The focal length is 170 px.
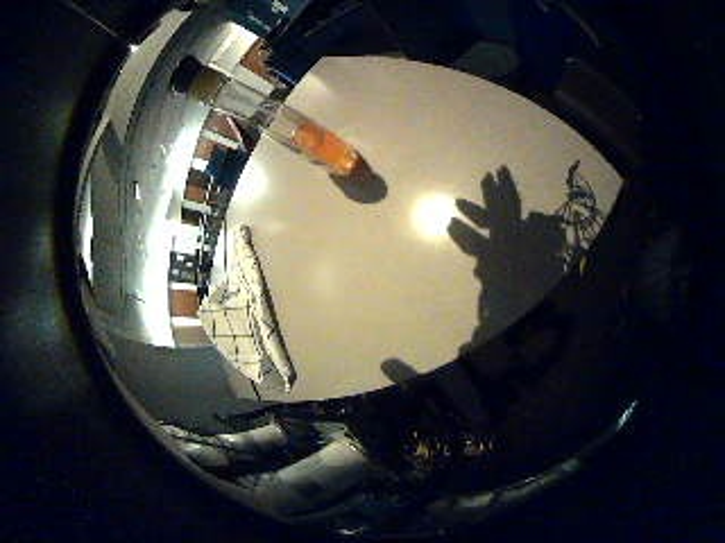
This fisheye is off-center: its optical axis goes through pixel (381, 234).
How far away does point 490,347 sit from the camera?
26.64 inches

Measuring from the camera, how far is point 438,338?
118 millimetres

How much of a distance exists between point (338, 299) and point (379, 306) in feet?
0.176

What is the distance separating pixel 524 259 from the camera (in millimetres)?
98

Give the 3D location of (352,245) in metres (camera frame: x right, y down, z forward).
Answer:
(-0.035, 0.016, 0.179)

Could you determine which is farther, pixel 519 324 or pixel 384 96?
pixel 519 324

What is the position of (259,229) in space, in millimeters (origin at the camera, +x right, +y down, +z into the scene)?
(-290, -1, 335)

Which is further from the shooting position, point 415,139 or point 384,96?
point 384,96

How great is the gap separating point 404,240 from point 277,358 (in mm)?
283

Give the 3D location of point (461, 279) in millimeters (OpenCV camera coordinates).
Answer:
(57, 37, 119)

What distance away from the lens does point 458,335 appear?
4.36 inches

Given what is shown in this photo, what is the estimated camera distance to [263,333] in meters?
0.220

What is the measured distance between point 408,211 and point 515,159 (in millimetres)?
103

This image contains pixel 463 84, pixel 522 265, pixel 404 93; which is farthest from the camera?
pixel 404 93

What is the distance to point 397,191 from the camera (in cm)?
16.2

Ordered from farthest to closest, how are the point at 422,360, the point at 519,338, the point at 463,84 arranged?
the point at 519,338, the point at 463,84, the point at 422,360

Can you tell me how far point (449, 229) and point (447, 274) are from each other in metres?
0.036

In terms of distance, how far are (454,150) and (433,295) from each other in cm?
12.7

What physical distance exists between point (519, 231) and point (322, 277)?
0.671 ft

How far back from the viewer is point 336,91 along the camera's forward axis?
0.279 m

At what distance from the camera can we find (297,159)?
0.289 metres

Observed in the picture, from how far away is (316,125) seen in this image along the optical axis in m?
0.143
